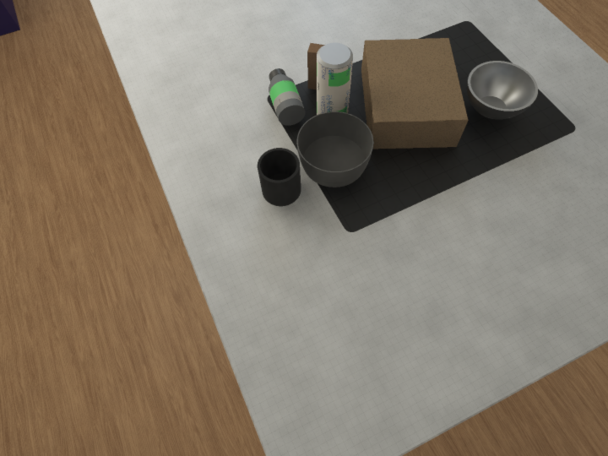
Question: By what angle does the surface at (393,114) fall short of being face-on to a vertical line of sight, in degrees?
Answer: 0

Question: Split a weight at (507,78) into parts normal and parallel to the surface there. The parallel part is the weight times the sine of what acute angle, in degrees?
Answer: 62

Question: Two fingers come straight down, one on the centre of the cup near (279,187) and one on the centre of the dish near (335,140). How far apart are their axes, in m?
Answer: 0.099

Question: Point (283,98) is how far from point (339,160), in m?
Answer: 0.135

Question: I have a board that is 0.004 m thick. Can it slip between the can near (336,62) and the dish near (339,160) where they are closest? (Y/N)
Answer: Y

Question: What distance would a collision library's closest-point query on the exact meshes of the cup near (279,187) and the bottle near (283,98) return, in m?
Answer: 0.091

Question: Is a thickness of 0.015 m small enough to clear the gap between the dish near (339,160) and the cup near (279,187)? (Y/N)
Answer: N

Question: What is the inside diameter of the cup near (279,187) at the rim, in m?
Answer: 0.053

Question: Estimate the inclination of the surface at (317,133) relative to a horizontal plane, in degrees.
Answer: 78

